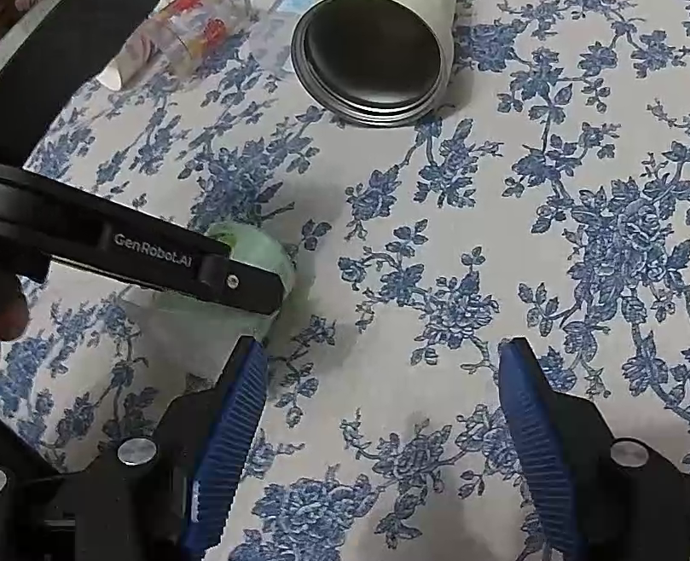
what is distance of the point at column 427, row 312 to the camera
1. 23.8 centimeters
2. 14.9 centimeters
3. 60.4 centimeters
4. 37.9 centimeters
1
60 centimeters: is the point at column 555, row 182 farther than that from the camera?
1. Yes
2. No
2
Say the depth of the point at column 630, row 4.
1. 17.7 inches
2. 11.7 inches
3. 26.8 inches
2
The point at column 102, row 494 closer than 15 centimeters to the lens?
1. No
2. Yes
2
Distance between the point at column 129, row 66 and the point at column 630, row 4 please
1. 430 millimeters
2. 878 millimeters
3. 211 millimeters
1
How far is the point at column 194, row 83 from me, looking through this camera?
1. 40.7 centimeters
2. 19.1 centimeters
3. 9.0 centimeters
1
